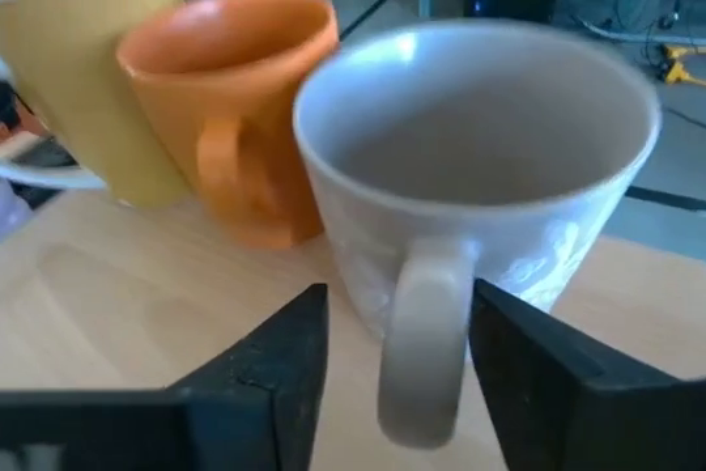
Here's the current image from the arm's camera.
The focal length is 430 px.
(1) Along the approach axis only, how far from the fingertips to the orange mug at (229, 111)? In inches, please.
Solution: 2.0 inches
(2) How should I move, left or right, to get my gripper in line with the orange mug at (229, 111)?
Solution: left
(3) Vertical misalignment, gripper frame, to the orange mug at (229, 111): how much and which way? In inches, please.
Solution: 1.8 inches up
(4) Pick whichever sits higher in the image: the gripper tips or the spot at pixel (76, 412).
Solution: the gripper tips
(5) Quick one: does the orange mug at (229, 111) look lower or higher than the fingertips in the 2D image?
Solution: higher
